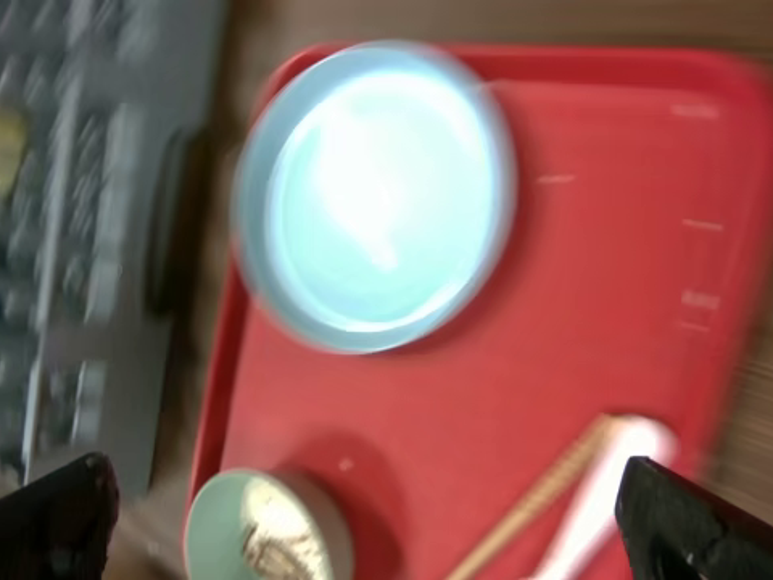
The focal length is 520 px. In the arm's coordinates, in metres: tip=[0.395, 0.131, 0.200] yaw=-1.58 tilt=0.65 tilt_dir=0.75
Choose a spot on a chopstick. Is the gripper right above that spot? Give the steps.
Chopstick: at (570, 466)
Going straight down, the gripper lands at: (550, 362)
Gap right in the picture ≈ 0.009 m
Gap up in the picture ≈ -0.054 m
Picture right, in the arm's axes = (cos(yaw), sin(yaw)) = (cos(-1.58), sin(-1.58)) = (-0.009, -1.000)
Picture up, in the arm's axes = (-sin(yaw), cos(yaw)) = (1.000, -0.009)
Move = gap right × picture right + gap up × picture up = 0.009 × (-0.009, -1.000) + (-0.054) × (1.000, -0.009) = (-0.054, -0.009) m
New position = tip + move = (0.395, 0.131) + (-0.054, -0.009) = (0.341, 0.122) m
Distance to move = √((-0.054)² + (-0.009)²) = 0.055 m
Lined up (within 0.02 m)? 0.055 ≥ 0.02, so no
